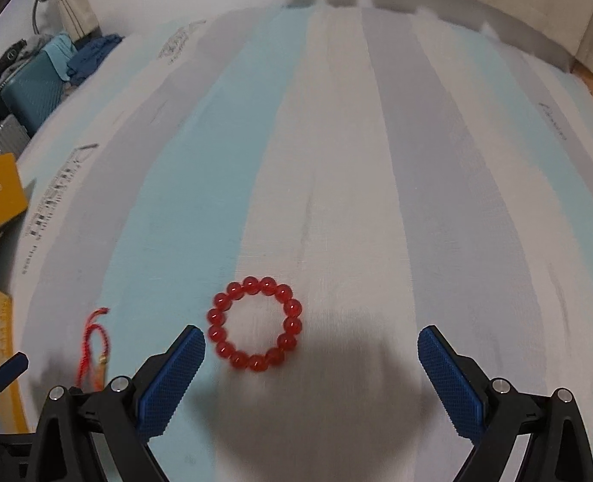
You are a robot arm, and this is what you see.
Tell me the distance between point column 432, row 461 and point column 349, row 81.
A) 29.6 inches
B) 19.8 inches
B
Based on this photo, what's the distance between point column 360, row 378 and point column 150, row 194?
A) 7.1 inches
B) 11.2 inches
B
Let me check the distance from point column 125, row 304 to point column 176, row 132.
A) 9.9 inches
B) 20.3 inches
A
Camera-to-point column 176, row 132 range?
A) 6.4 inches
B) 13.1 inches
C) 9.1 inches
B
